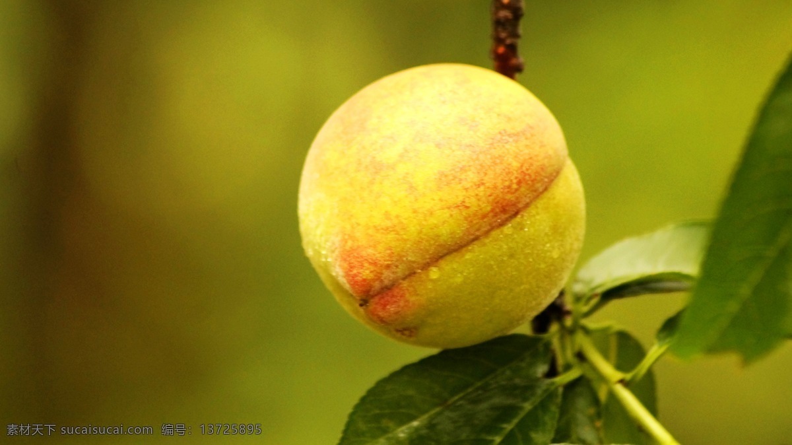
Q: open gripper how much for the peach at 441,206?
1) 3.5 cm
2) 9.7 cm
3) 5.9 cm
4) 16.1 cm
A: 3) 5.9 cm
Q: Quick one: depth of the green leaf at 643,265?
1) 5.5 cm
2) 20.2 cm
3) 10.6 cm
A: 2) 20.2 cm
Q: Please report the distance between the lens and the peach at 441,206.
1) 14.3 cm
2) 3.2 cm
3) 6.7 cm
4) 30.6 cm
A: 1) 14.3 cm
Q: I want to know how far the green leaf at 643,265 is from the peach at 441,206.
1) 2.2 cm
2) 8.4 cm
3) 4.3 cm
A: 2) 8.4 cm
